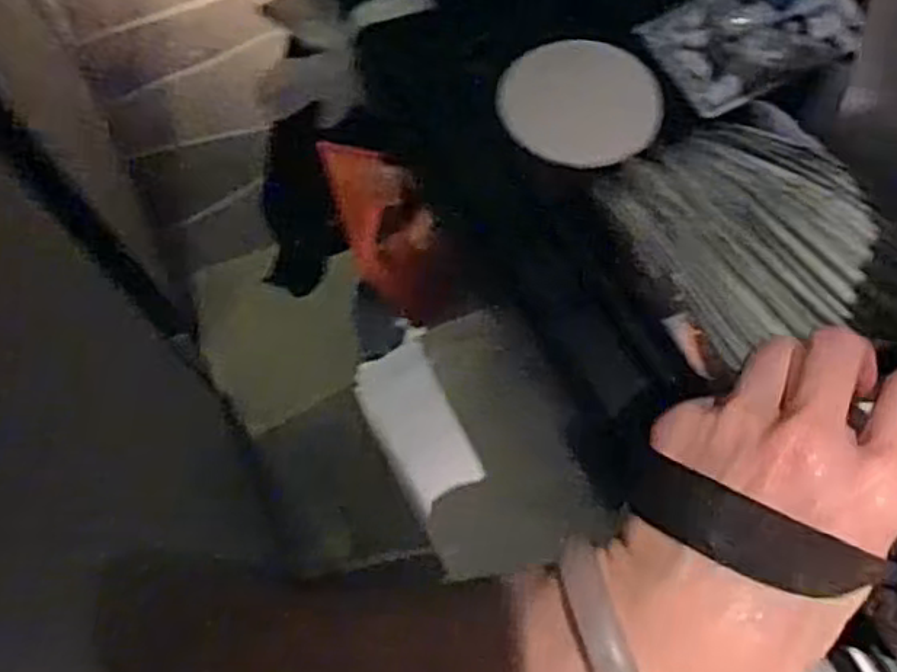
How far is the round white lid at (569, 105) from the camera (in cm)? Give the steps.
Opposite edges: (495, 105), (664, 105)
Physical span ≈ 9.0 cm
Apparent span = 664 - 495 = 169 px
Focal length ≈ 890 px
Distance from the camera = focal length × physical span / apparent span = 890 × 9.0 / 169 = 47.4 cm
